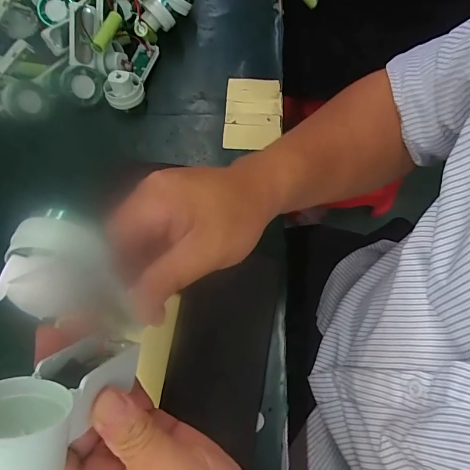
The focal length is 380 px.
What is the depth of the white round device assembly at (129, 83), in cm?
40.4
